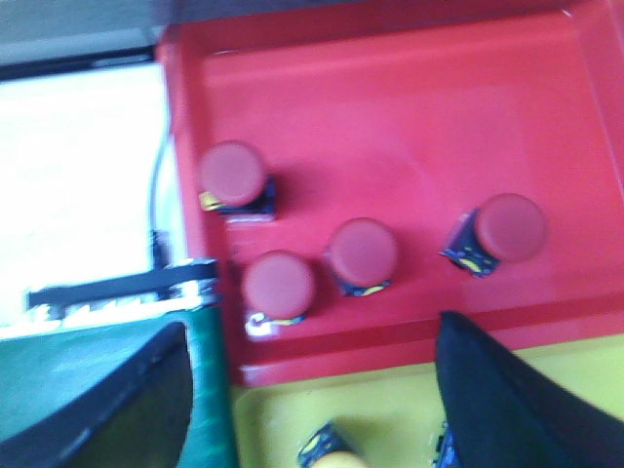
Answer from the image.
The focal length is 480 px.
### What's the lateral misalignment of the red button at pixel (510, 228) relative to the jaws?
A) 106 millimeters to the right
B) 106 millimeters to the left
A)

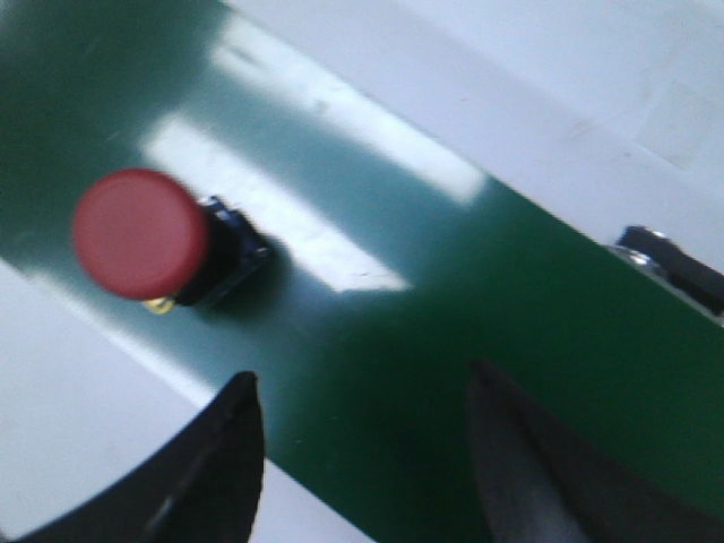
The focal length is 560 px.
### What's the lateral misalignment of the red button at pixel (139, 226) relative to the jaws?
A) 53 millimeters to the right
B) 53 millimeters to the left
B)

